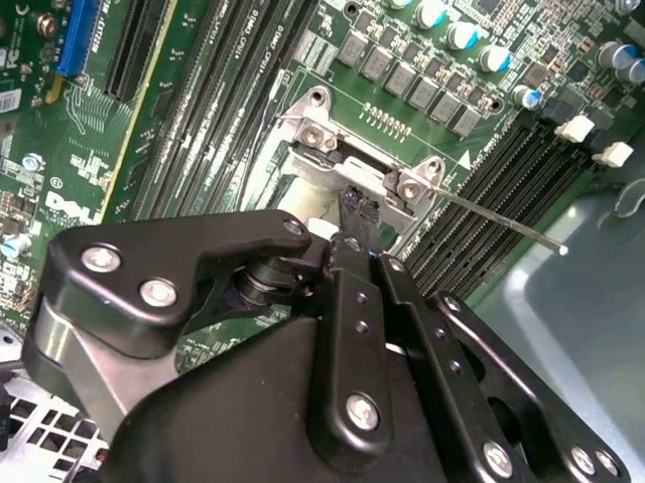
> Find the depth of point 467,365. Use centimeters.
8.9 centimeters or so.
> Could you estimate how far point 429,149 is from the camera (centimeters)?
The depth is 16.3 centimeters.
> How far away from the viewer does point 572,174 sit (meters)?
Somewhere near 0.164 meters.
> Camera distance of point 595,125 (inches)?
Looks like 5.8 inches.
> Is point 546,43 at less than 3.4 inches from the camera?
No
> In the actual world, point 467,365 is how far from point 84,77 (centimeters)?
Straight line: 16.6 centimeters.
